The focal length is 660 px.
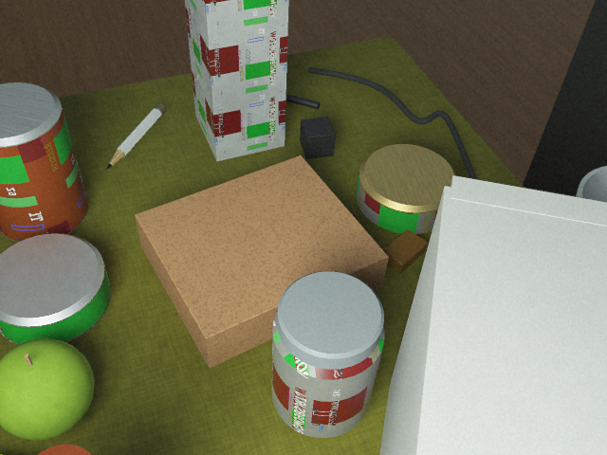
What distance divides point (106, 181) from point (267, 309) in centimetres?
22.4

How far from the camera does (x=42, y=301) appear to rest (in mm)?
458

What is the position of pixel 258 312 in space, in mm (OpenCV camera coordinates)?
(-31, 58, 455)

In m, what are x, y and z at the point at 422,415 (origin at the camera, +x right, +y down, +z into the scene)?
(0.043, 0.068, 0.240)

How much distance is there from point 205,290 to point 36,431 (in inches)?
5.44

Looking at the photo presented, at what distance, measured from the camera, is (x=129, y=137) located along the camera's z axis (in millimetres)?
617

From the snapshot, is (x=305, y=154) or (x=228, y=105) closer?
(x=228, y=105)

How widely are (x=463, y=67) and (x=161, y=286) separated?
188.2cm

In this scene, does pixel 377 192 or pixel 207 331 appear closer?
pixel 207 331

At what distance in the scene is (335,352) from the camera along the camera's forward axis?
36.5 cm

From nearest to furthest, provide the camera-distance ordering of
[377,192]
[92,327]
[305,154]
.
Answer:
[92,327]
[377,192]
[305,154]

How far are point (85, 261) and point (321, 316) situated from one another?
20.0 centimetres

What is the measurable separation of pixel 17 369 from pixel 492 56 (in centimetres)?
212.4

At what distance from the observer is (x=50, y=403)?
0.39m

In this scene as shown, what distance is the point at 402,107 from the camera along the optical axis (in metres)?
0.68

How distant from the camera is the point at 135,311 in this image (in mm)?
498

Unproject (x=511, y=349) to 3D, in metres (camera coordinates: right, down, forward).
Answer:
(0.082, 0.048, 0.261)

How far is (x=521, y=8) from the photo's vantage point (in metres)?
2.48

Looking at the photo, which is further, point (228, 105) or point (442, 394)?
point (228, 105)

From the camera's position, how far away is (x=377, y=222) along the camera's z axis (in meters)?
0.56

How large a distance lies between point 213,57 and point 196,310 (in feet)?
0.69

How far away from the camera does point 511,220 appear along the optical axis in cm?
30.9

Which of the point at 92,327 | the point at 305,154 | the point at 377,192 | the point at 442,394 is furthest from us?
the point at 305,154
